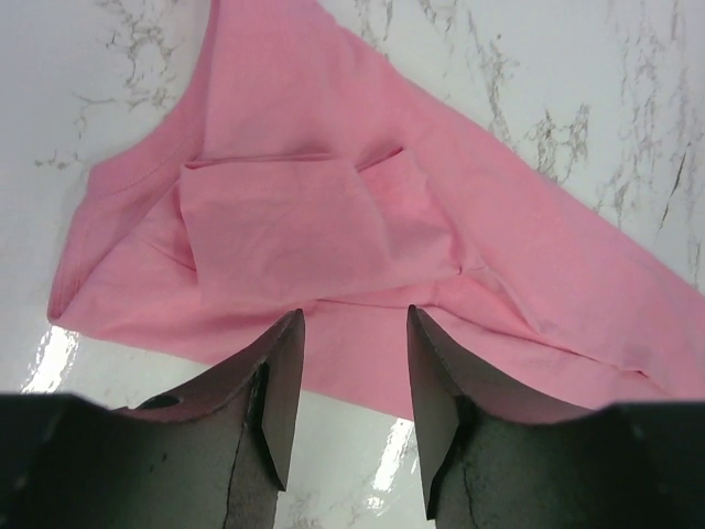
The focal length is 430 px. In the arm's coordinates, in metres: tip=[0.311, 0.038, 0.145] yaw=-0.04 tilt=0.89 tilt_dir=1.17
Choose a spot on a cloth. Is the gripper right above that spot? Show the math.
Cloth: at (306, 181)
Going straight down, the gripper lands at: (271, 285)
Offset right in the picture ≈ 0.025 m
Offset up in the picture ≈ 0.065 m
Picture right, in the arm's axes = (cos(yaw), sin(yaw)) = (cos(-0.04), sin(-0.04)) = (0.999, -0.040)
Picture up, in the arm's axes = (-sin(yaw), cos(yaw)) = (0.040, 0.999)
Move = offset right × picture right + offset up × picture up = 0.025 × (0.999, -0.040) + 0.065 × (0.040, 0.999) = (0.028, 0.064) m
New position = tip + move = (0.311, 0.038) + (0.028, 0.064) = (0.339, 0.102) m
Distance to move = √(0.028² + 0.064²) = 0.070 m
Lined up (within 0.02 m)? 0.070 ≥ 0.02, so no
